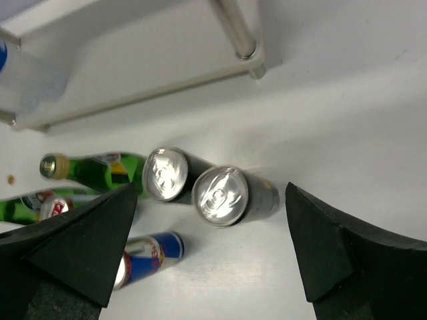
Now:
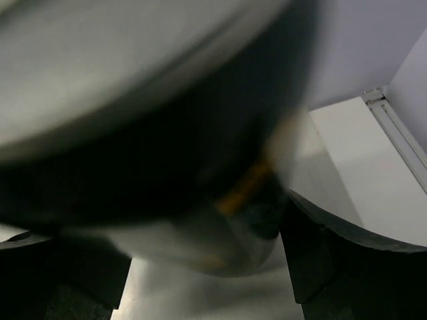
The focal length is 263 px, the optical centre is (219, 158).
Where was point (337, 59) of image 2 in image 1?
out of view
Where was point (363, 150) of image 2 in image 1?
out of view
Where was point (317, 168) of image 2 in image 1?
out of view
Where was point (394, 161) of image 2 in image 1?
out of view
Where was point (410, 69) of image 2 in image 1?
out of view
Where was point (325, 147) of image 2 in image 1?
out of view
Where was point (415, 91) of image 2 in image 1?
out of view
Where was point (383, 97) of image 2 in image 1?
out of view
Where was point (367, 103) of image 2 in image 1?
out of view
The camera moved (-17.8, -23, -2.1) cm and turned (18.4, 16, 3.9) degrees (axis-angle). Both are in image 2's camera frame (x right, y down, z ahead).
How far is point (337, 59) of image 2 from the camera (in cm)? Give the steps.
Match in image 1: out of view, so can't triangulate
Depth by eye ≈ 47.4 cm
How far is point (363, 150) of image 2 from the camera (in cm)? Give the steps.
Match in image 1: out of view, so can't triangulate
Depth by eye ≈ 53.4 cm
